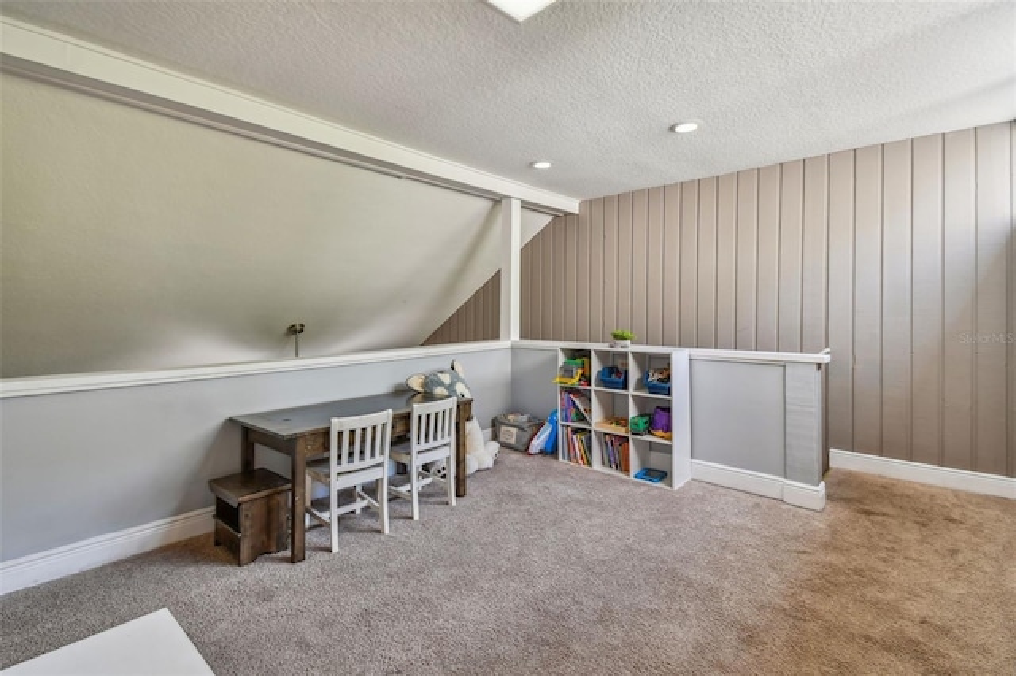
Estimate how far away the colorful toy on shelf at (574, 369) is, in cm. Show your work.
Endpoints: (557, 371), (588, 371)
True size ≈ 25.3 cm
Size in pixels = 588 - 557 = 31 px
Focal length ≈ 480 px
Distance = focal length × true size / size in pixels = 480 × 25.3 / 31 = 391.7 cm
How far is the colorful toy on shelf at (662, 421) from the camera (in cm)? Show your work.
Endpoints: (661, 406), (661, 438)
True size ≈ 23.0 cm
Size in pixels = 438 - 406 = 32 px
Distance = focal length × true size / size in pixels = 480 × 23.0 / 32 = 345.0 cm
